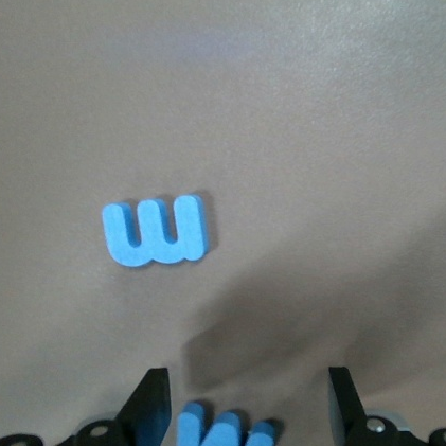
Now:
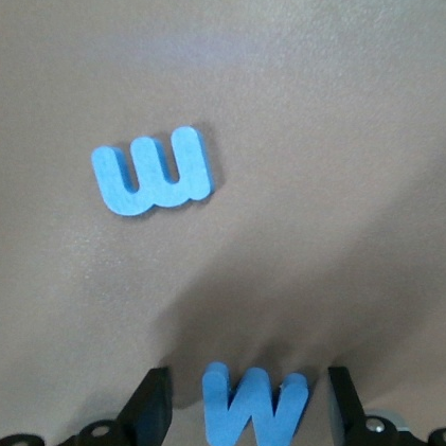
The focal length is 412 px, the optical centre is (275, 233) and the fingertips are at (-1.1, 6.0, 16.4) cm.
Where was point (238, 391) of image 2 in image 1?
[210, 433]
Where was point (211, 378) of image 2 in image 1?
[186, 419]
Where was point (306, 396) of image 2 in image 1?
[271, 444]
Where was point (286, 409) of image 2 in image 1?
out of view
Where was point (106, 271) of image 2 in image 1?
[104, 309]
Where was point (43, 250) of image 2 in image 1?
[50, 285]
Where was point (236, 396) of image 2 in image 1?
[207, 438]
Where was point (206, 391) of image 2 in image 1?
[180, 430]
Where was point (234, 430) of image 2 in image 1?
out of view
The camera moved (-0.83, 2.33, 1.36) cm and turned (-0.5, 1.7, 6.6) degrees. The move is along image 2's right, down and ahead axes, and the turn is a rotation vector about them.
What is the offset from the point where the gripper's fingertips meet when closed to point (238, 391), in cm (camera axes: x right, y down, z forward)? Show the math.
In image 1: (210, 433)
Lens distortion: small
Without the rotation = (210, 433) rotated by (0.5, -1.7, -6.6) degrees = (221, 436)
Disparity in y = 436 − 391 = 45 px
Pixels from centre = 436 − 233 = 203 px
Depth = (focal length × move down − pixels from centre × move ahead) / disparity = (412 × 2.33 − 203 × 1.36) / 45 = (959.96 − 276.08) / 45 = 683.88 / 45 = 15.2 cm
Right of the camera = (x − centre x) × depth / focal length = (238 − 275) × 15.2 / 412 = -1.4 cm
Down from the camera = (y − centre y) × depth / focal length = (391 − 233) × 15.2 / 412 = 5.8 cm
Offset = (right, down, depth) − fingertips = (-1.4, 5.8, 15.2) − (-1.1, 6.0, 16.4) = (-0.3, -0.2, -1.2) cm
Would closing now pinch that exact spot? yes
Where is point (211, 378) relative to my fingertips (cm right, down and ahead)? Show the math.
In image 1: (186, 419)
Lens distortion: small
Without the rotation = (186, 419) rotated by (0.5, -1.7, -6.6) degrees = (195, 426)
Disparity in y = 426 − 378 = 48 px
Pixels from centre = 426 − 233 = 193 px
Depth = (focal length × move down − pixels from centre × move ahead) / disparity = (412 × 2.33 − 193 × 1.36) / 48 = (959.96 − 262.48) / 48 = 697.48 / 48 = 14.5 cm
Right of the camera = (x − centre x) × depth / focal length = (211 − 275) × 14.5 / 412 = -2.3 cm
Down from the camera = (y − centre y) × depth / focal length = (378 − 233) × 14.5 / 412 = 5.1 cm
Offset = (right, down, depth) − fingertips = (-2.3, 5.1, 14.5) − (-1.1, 6.0, 16.4) = (-1.2, -0.9, -1.9) cm
Would closing now pinch that exact spot? maybe
